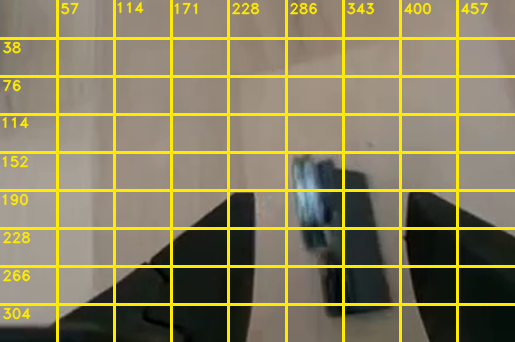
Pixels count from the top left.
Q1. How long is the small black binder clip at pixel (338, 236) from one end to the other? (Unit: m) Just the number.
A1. 0.035

